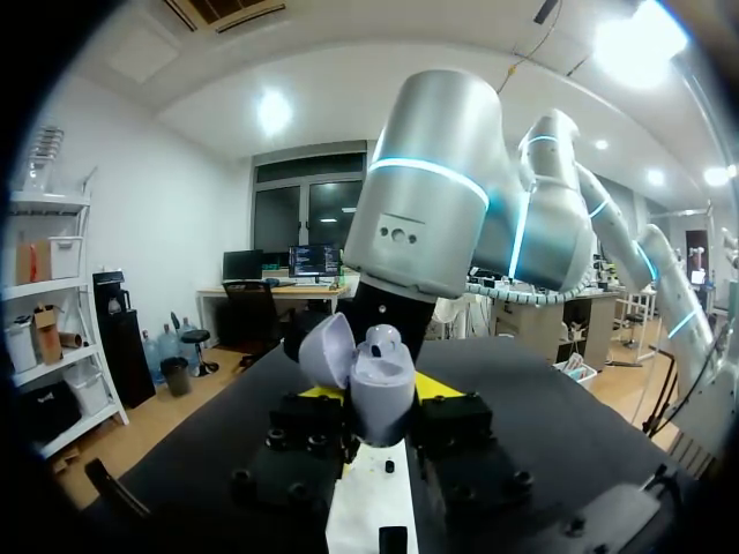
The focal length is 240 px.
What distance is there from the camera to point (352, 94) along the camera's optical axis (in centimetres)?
173.2

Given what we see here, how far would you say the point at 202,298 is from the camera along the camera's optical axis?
2220 millimetres

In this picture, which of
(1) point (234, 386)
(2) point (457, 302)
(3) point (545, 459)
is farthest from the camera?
(2) point (457, 302)

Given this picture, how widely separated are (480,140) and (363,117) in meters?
2.636

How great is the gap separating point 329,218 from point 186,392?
8.346ft

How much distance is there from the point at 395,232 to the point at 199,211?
299.7cm

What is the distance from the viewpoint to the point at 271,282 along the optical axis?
236.7 cm

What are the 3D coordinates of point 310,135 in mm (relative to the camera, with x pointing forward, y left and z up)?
(2450, 845, 1763)

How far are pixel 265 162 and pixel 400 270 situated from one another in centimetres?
357.7

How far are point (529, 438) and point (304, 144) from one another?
336.0cm

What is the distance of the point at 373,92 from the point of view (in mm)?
1729

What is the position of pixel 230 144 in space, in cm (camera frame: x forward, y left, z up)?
(224.1, 186.8, 171.2)

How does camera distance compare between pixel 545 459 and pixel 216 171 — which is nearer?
pixel 545 459

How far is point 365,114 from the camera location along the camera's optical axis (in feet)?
6.943

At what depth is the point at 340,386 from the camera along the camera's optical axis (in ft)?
0.298

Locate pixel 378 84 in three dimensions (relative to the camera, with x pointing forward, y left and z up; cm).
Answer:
(160.4, 2.0, 172.3)

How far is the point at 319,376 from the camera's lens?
0.298 feet

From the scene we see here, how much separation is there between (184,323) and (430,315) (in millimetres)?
2614

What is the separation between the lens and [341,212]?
2.976m

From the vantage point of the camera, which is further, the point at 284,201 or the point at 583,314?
the point at 284,201

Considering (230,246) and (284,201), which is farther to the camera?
(284,201)

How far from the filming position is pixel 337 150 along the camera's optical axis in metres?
2.792

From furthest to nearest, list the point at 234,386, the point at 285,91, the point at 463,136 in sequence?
the point at 285,91
the point at 234,386
the point at 463,136
